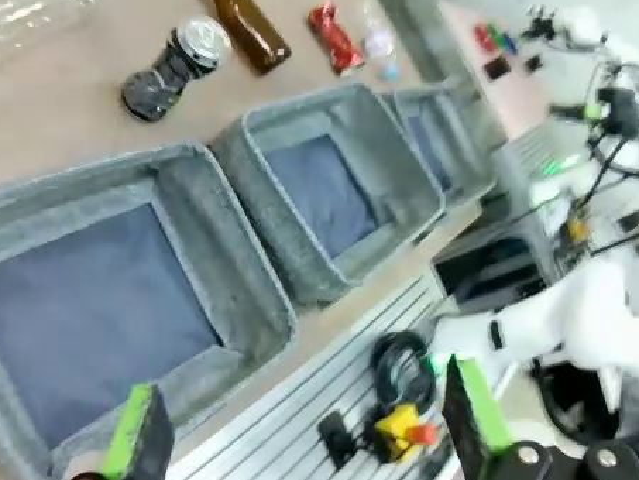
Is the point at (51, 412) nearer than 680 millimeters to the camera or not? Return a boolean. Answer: True
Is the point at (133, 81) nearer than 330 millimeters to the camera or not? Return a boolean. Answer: False
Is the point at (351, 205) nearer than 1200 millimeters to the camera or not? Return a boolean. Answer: True
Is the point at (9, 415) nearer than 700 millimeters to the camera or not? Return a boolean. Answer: True
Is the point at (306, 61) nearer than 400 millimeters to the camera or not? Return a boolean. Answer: False
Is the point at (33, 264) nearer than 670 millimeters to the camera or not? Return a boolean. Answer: True
